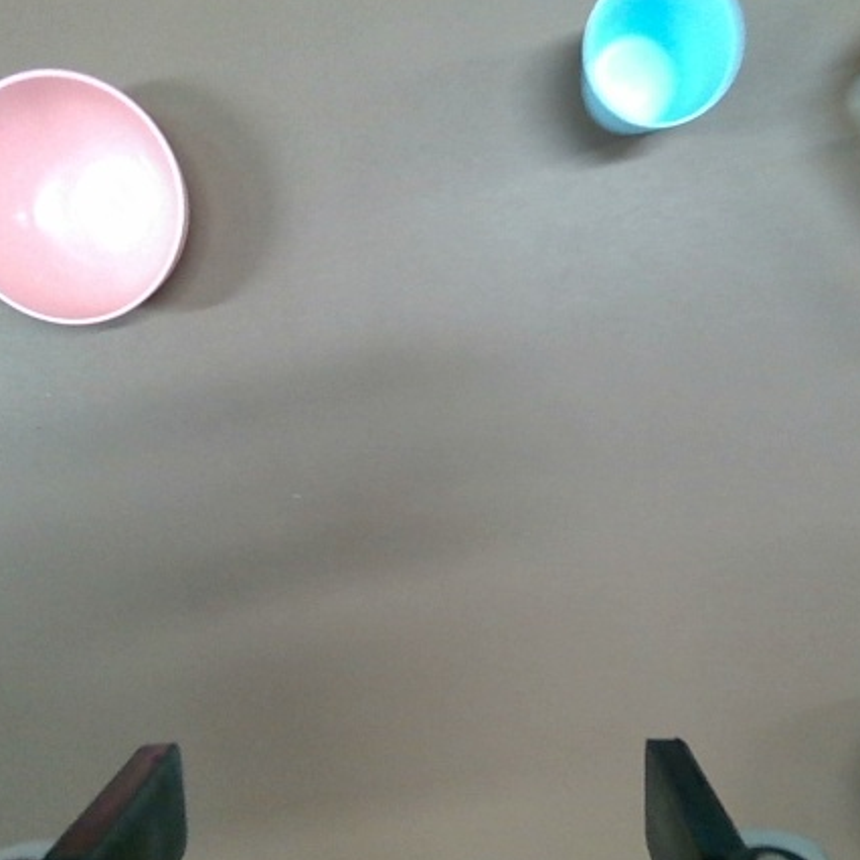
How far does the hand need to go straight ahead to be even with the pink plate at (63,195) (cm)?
33.2
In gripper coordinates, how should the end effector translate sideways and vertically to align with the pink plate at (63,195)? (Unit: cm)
23.2 left / 18.7 up
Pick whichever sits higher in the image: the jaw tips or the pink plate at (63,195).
the pink plate at (63,195)
